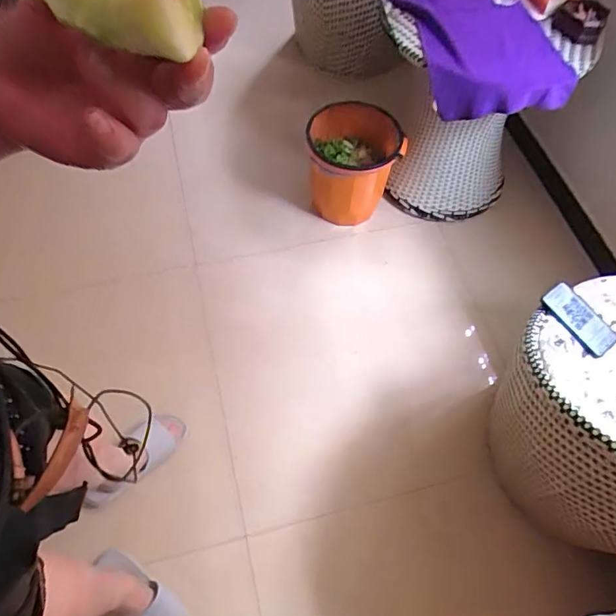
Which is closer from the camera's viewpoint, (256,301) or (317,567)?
(317,567)

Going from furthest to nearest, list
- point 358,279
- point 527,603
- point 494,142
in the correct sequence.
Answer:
point 358,279 > point 494,142 > point 527,603

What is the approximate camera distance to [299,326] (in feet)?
5.35

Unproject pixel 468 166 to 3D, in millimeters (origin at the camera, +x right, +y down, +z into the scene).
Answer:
(501, -441, 1569)

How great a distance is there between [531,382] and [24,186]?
152.8 cm

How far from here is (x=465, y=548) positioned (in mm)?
1219

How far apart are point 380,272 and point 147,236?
844mm

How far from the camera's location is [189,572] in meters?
1.21

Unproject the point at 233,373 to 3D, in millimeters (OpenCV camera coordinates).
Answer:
(-232, 204, 1561)

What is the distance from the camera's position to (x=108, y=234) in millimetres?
1678

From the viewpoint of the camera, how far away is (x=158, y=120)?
252 millimetres

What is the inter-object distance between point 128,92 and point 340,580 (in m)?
1.26

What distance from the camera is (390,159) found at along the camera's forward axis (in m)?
1.36

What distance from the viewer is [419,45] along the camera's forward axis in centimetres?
114.5

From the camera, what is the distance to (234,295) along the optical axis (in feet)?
5.50

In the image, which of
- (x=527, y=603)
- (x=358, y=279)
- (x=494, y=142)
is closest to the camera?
(x=527, y=603)

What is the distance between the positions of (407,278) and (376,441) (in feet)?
1.79

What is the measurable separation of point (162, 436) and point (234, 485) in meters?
0.26

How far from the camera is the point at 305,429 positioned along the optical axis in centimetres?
145.7

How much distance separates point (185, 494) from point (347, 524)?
437 millimetres

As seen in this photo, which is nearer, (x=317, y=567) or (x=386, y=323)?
(x=317, y=567)

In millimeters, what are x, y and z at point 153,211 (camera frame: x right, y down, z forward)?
(-550, -344, 1797)

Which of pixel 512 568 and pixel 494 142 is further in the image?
pixel 494 142
